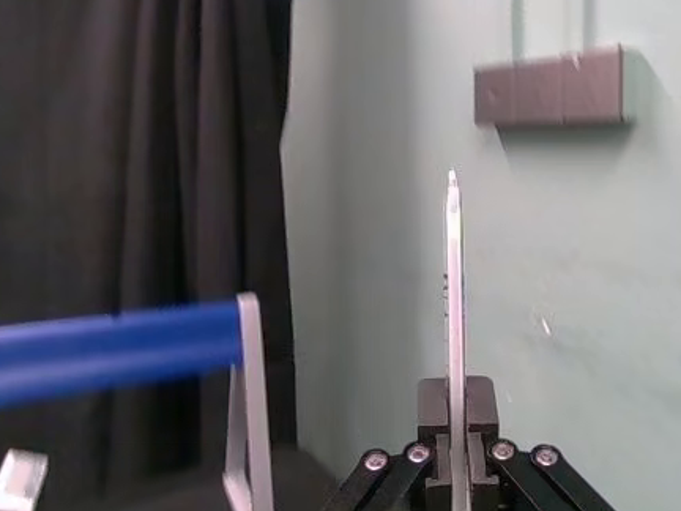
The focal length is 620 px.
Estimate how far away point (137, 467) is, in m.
1.13
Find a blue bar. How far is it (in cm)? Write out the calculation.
Location: (24, 363)
Endpoints: (98, 316), (106, 388)
Span in pixels = √((106 − 98)² + (388 − 316)²) = 72 px
True span ≈ 7.4 cm
Depth = focal length × true span ÷ span in pixels = 620 × 7.4 ÷ 72 = 63.7 cm
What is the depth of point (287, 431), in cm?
110.6
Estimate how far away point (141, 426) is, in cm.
112.5
